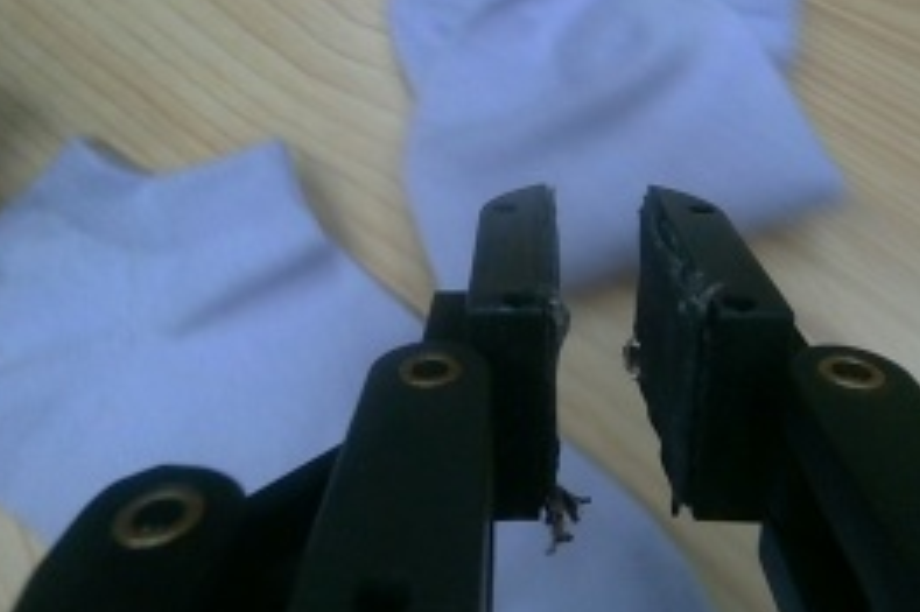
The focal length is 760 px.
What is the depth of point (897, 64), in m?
0.185
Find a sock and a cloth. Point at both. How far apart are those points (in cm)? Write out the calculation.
Sock: at (596, 57), depth ~ 16.8 cm
Cloth: at (148, 330), depth ~ 16.2 cm
Offset across the image ~ 11.3 cm
Depth offset = 16.8 - 16.2 = 0.6 cm
Distance = sqrt(offset across the image**2 + depth offset**2) = sqrt(11.3**2 + 0.6**2) = 11.3 cm
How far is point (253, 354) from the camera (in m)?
0.160
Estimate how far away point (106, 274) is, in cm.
16.7
